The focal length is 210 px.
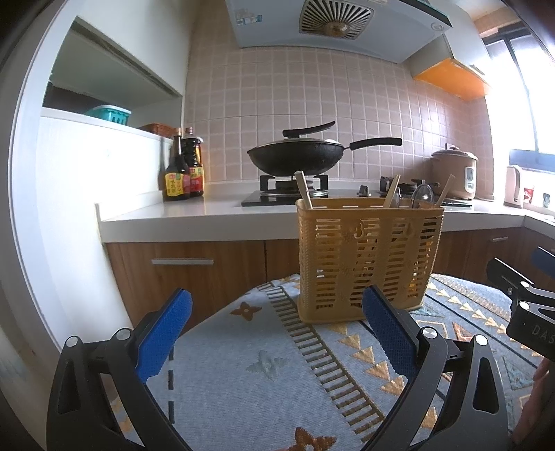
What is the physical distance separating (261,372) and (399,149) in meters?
1.118

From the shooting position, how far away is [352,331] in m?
0.223

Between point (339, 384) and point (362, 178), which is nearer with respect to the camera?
point (339, 384)

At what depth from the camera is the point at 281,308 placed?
10.96 inches

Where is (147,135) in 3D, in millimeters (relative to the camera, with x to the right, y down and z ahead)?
(-434, -314, 564)

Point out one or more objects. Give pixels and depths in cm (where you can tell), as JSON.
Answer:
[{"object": "tan slotted utensil basket", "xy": [367, 259], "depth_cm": 21.8}, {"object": "metal spoon", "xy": [421, 196]}, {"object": "black wok", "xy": [295, 158], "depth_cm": 55.1}, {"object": "white counter", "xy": [193, 219], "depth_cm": 37.2}, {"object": "patterned cloth", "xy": [259, 367], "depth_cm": 18.1}]

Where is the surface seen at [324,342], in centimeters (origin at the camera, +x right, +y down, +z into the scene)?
(5.3, 12.6, 21.1)

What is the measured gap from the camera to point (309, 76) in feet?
2.663

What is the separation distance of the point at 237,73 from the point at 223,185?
1.816ft

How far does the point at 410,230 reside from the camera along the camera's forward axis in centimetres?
20.6

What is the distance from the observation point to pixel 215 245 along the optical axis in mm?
394

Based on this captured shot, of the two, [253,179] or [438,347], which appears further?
[253,179]

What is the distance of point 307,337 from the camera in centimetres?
22.2

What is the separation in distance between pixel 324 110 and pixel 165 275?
35.93 inches

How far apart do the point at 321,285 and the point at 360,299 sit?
0.182ft

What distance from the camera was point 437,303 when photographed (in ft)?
0.787

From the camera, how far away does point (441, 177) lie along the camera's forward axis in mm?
811
